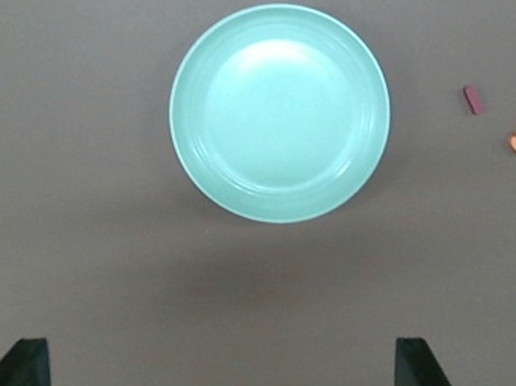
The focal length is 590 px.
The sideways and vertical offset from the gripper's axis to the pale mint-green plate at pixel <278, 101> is 2.6 centimetres right and 5.5 centimetres up.
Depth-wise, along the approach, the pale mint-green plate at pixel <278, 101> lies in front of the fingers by 38.6 centimetres.
